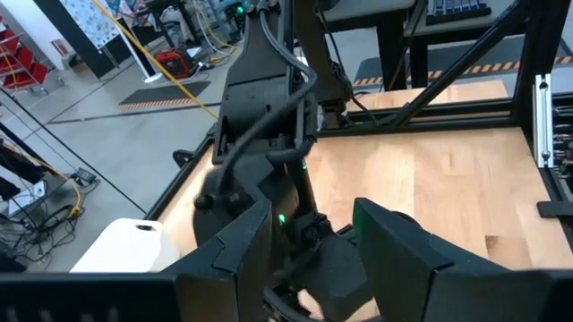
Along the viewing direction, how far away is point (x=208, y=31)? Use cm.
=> Around 426.0 centimetres.
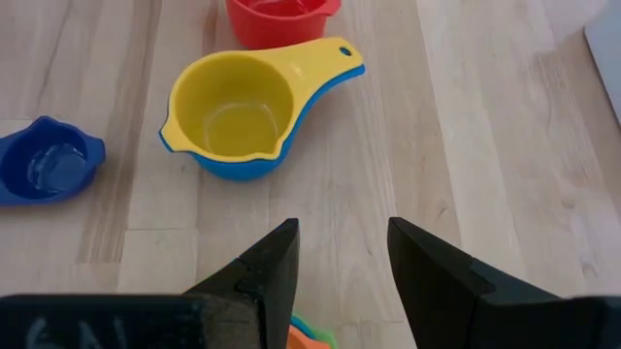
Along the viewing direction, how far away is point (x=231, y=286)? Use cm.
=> Around 6.0 centimetres.
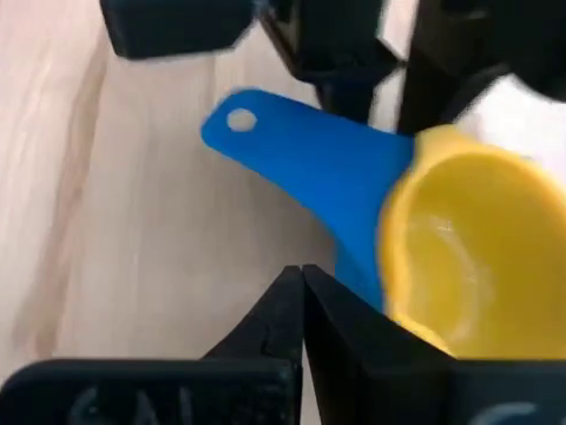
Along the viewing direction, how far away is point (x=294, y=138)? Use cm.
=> Around 12.6 centimetres.
